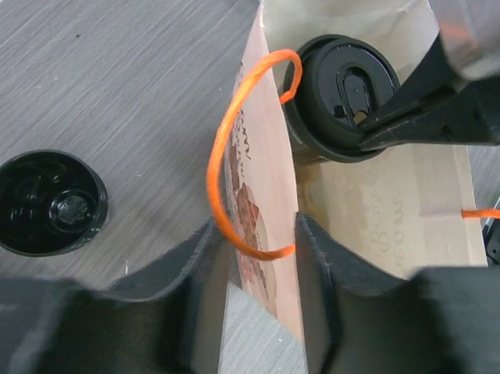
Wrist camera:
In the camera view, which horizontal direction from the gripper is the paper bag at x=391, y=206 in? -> Right
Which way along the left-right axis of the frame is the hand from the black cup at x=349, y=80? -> Left
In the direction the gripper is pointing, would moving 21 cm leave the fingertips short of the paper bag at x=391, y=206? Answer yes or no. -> No
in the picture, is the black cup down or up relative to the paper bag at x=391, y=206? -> Up
